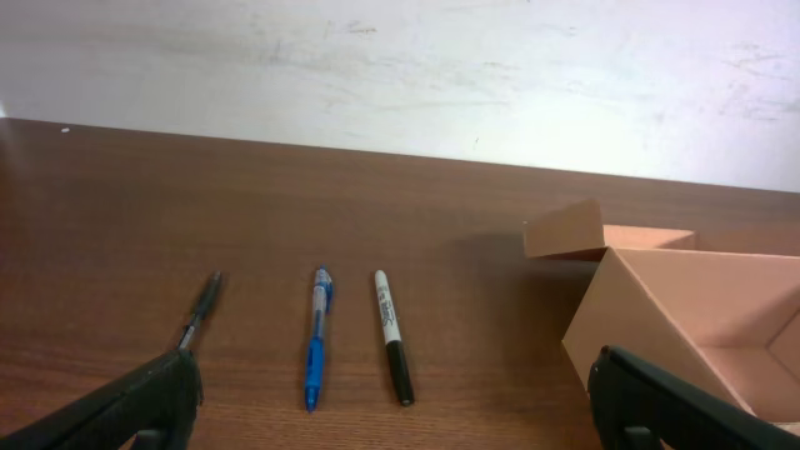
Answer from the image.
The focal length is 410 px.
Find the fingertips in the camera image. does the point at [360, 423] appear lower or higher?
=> lower
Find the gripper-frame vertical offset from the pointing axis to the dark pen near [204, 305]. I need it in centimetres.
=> down: 13 cm
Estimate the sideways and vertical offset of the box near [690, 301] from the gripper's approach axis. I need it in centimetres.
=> right: 23 cm, then down: 12 cm
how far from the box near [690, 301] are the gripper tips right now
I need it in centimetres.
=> about 32 cm
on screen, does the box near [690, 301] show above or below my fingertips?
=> above
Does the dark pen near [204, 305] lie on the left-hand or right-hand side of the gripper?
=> left
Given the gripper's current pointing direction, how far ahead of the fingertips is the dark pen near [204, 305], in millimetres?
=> about 192 mm
